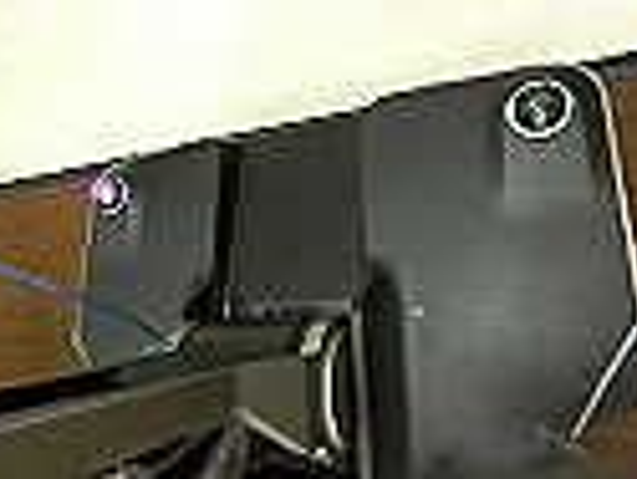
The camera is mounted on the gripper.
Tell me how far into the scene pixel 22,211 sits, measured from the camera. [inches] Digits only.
43
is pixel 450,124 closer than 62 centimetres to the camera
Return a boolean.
True
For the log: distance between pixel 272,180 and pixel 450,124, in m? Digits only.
0.23
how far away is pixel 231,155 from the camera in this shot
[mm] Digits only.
594
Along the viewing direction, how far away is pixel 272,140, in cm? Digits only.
60
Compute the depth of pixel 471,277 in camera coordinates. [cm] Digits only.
42
